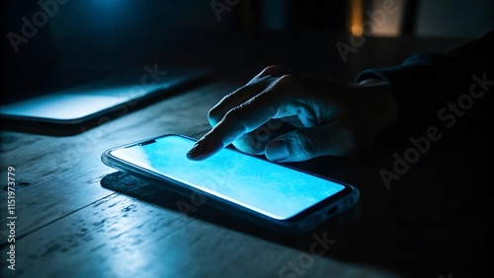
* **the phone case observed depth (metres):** 0.396
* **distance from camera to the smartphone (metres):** 0.423
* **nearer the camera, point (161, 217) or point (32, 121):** point (161, 217)
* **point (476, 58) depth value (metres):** 0.562
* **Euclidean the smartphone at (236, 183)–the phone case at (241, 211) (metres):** 0.031
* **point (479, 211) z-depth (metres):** 0.405
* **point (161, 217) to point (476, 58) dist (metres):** 0.298
